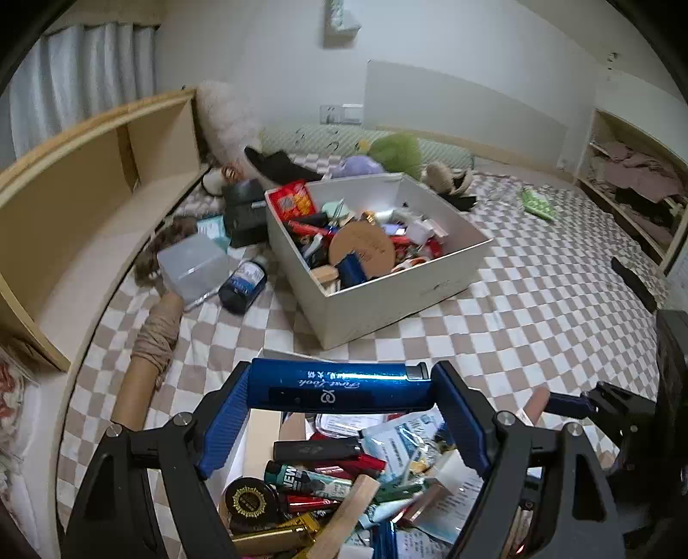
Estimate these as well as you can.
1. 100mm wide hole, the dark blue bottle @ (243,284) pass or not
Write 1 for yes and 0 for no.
1
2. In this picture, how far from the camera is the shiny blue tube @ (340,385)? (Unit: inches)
I'd estimate 4in.
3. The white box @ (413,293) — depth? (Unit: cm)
It's 36cm away.
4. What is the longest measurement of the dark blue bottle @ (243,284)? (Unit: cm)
Roughly 8cm.
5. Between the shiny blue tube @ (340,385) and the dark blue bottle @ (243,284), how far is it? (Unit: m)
They're about 0.29m apart.
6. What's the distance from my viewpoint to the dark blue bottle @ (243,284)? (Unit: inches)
It's roughly 14in from the lens.
